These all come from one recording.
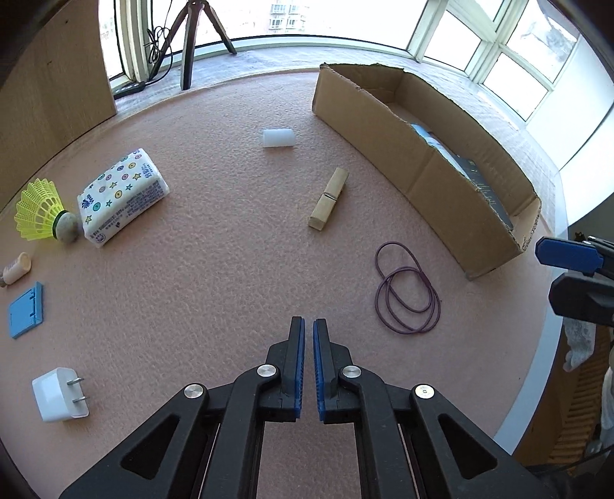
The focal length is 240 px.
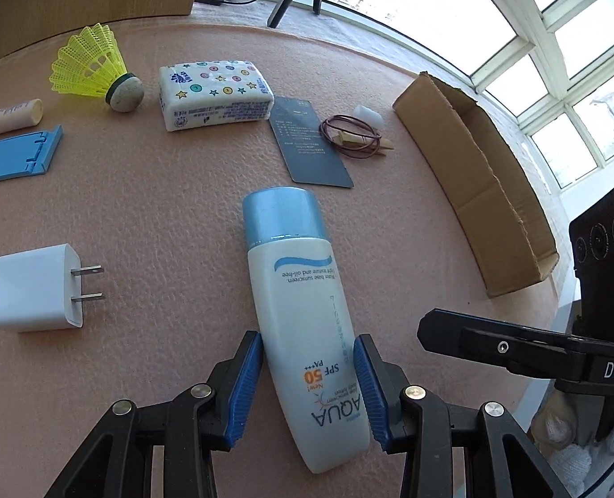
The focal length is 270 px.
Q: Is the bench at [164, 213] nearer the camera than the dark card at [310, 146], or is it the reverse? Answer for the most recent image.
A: That would be the bench.
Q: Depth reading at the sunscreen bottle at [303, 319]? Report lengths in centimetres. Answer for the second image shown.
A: Its depth is about 11.2 cm.
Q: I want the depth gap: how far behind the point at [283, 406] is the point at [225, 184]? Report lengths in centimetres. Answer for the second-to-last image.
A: Roughly 10.7 cm farther from the camera.
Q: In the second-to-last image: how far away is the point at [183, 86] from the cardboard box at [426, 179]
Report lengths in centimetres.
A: Looks like 34.1 cm.
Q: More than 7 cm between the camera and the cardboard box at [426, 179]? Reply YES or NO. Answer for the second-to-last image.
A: YES
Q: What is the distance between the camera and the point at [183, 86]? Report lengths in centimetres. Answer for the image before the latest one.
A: Somewhere near 23.6 cm.
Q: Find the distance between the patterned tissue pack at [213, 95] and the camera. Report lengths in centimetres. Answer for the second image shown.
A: It's 14.6 cm away.
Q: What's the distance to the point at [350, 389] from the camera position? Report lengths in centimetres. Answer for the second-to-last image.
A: It's about 7.3 cm away.
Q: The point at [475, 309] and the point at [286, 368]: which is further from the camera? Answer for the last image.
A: That's the point at [475, 309].
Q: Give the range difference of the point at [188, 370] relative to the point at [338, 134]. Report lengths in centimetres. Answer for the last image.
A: -11.1 cm.
